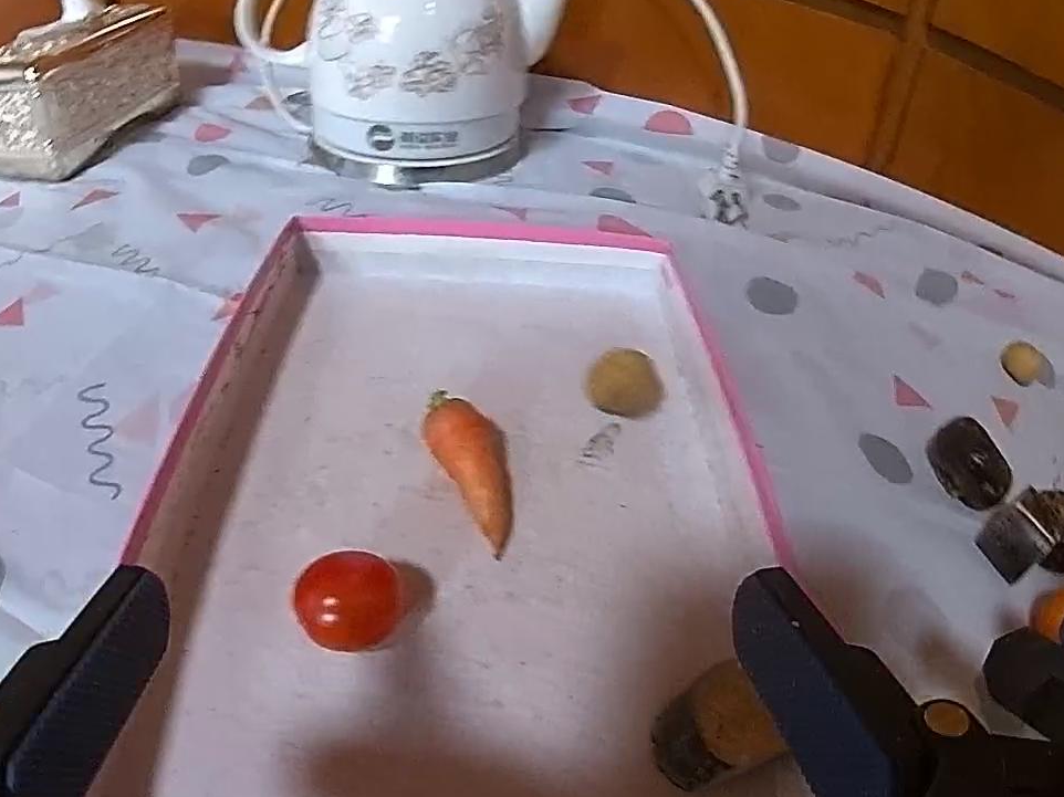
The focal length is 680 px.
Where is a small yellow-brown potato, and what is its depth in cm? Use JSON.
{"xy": [623, 383], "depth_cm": 25.8}
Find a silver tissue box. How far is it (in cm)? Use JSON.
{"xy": [68, 96], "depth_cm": 41.5}
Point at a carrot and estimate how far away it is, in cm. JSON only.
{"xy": [471, 467], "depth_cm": 22.1}
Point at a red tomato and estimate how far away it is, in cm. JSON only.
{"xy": [346, 599], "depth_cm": 17.0}
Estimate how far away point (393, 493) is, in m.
0.229
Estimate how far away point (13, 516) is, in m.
0.208
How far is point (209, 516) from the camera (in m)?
0.215
